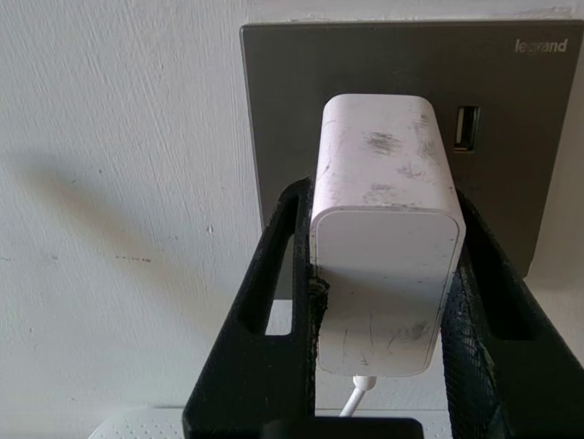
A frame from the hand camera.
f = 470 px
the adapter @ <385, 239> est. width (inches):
1.1
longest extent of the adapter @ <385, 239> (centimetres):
6.9
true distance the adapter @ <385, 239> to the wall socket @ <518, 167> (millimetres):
60
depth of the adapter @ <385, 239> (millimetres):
89
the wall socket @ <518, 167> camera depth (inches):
5.1
